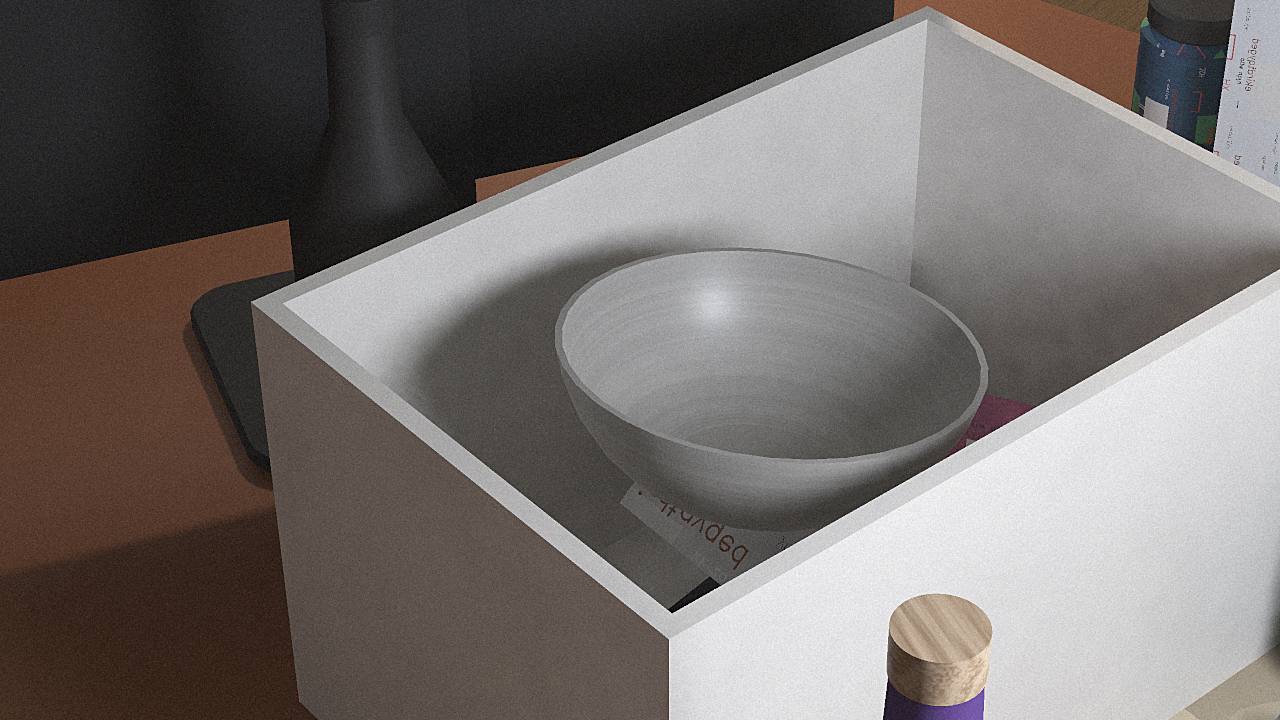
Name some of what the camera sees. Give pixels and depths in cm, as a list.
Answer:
- bowl [766, 382]: 109.3 cm

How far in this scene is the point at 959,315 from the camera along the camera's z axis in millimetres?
1274

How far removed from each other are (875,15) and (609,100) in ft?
0.502

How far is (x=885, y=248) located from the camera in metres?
1.268

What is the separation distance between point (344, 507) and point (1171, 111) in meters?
0.569

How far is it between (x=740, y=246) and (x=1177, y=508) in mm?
252

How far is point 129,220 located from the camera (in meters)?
1.259

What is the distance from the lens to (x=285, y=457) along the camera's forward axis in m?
1.056

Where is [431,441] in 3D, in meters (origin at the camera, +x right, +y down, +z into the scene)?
(-0.077, 0.030, 0.948)

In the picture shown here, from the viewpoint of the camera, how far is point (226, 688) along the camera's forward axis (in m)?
1.162

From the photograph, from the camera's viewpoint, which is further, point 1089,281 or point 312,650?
point 1089,281

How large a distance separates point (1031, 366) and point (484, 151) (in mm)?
301

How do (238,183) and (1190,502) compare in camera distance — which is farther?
(238,183)

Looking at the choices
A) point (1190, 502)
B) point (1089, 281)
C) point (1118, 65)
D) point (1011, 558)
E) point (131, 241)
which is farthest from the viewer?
point (1118, 65)

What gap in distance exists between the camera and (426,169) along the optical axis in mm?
1116

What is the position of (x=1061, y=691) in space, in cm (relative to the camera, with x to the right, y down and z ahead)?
(17.5, 13.8, 106.0)

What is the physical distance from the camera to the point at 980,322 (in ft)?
4.144

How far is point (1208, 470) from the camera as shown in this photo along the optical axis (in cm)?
105.4
